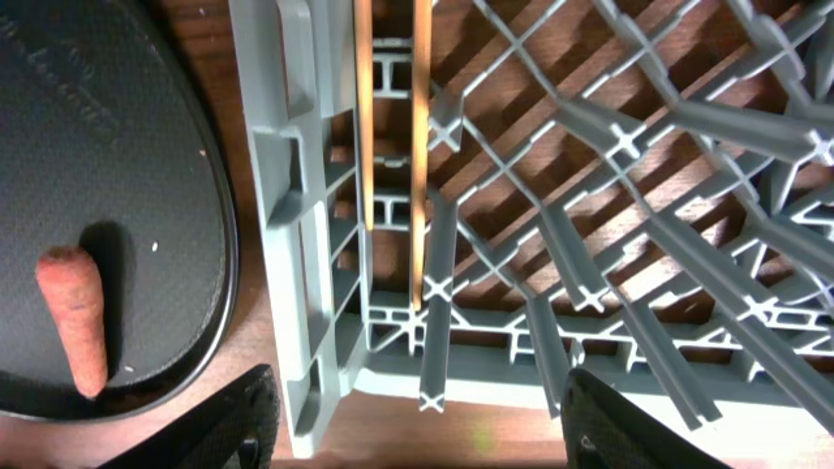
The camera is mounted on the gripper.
Measure how far the wooden stick at [421, 63] is from the gripper's fingertips.
(a) 0.516m (b) 0.076m (c) 0.144m (d) 0.272m
c

